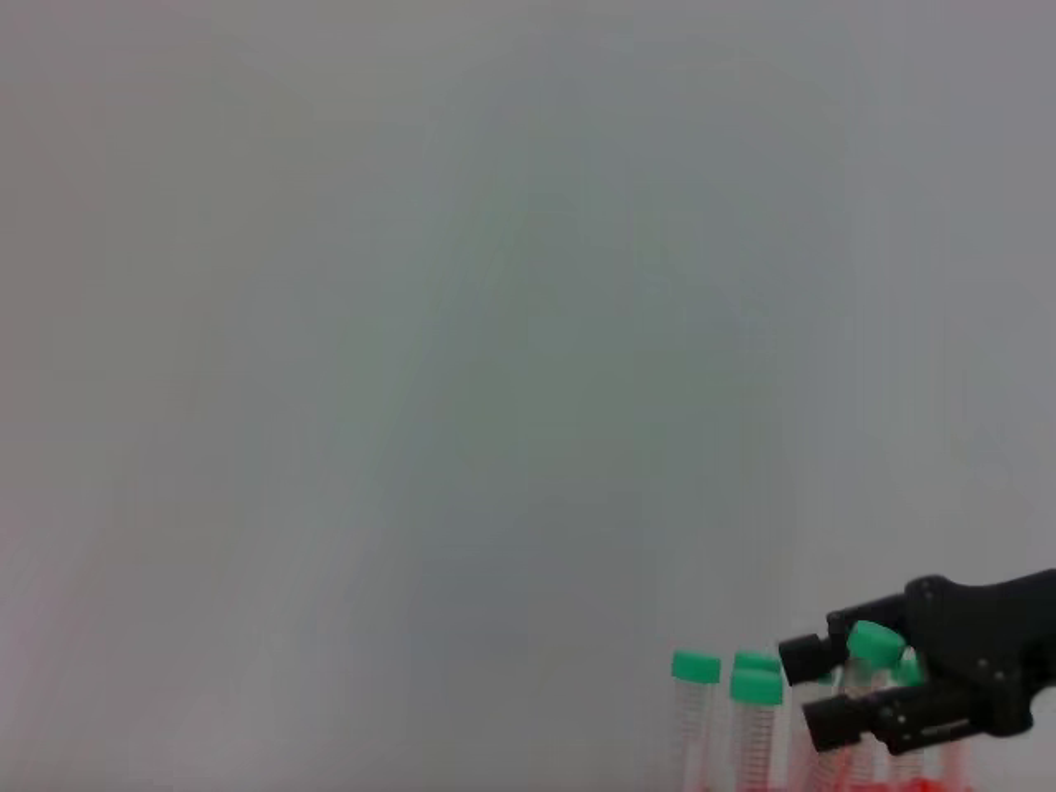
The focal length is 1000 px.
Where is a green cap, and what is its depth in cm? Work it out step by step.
Position in the image: (690, 667)
Opposite edges: (671, 663), (720, 672)
Size in pixels = sqrt((720 - 671)^2 + (672 - 663)^2) = 50 px
True size: about 1.7 cm
Distance from the camera = focal length * true size / size in pixels = 1000 * 1.7 / 50 = 34.0 cm
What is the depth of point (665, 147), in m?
0.60
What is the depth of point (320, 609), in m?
0.57
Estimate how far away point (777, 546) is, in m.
0.64
